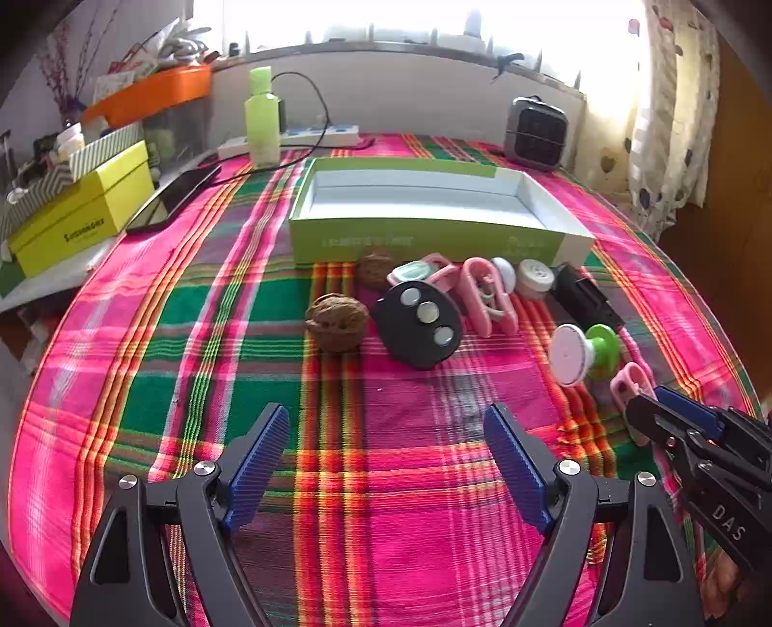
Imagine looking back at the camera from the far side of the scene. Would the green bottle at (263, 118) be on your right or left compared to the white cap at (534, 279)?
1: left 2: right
2
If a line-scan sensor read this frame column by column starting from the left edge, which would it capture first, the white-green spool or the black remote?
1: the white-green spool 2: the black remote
2
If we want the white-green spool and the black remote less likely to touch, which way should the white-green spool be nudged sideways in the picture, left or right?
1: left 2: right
2
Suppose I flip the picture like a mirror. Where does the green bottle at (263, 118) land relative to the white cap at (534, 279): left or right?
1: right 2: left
1
